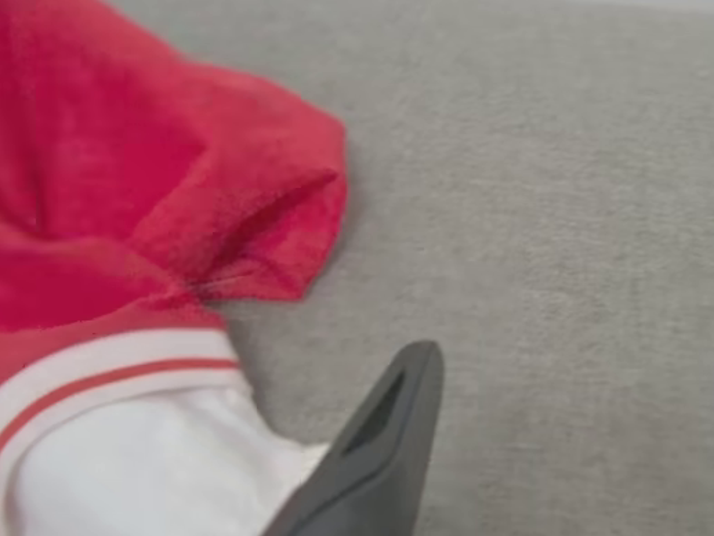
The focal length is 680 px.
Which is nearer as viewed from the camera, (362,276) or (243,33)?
(362,276)

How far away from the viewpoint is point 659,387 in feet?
0.63

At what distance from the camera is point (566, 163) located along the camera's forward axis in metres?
0.25

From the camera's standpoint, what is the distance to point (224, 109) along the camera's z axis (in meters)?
0.22

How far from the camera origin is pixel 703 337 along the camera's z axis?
0.651 ft

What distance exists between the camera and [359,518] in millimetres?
83

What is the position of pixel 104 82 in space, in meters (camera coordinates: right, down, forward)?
(-0.070, -0.053, 0.220)

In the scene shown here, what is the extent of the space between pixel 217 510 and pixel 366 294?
0.255 ft

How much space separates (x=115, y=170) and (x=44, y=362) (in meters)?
0.06

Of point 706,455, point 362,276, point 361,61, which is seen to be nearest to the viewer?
point 706,455

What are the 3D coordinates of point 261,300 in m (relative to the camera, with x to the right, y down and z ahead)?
(-0.028, 0.010, 0.231)

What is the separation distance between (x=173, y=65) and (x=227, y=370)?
3.59 inches

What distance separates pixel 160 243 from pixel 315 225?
0.139 ft

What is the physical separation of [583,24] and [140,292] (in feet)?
0.77

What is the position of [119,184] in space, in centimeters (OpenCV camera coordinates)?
(-6.7, -2.5, 22.8)

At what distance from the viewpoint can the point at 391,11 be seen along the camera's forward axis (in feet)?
1.11

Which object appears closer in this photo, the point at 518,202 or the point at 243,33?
the point at 518,202

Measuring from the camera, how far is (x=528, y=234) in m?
0.23

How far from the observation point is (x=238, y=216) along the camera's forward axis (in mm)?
215

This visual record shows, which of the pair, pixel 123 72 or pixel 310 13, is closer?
pixel 123 72

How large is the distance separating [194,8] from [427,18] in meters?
0.11

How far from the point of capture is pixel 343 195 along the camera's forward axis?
0.23 meters

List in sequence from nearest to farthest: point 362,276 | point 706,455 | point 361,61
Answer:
point 706,455 < point 362,276 < point 361,61
